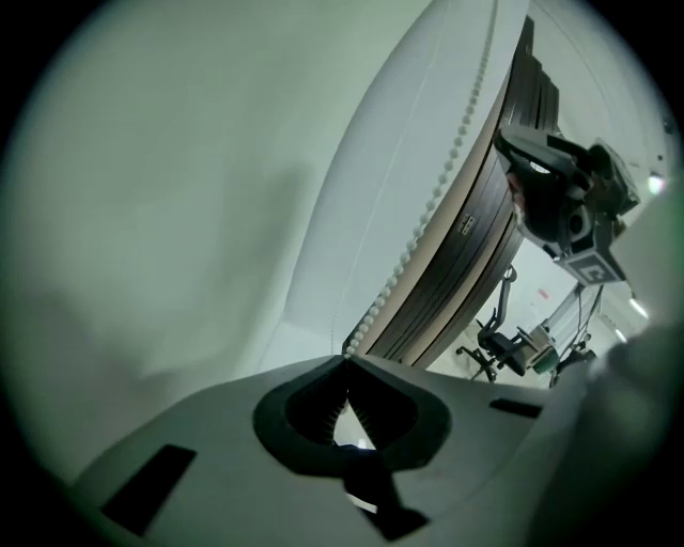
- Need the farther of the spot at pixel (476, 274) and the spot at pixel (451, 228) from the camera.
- the spot at pixel (476, 274)
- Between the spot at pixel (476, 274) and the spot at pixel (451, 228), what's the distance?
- ~9.4 in
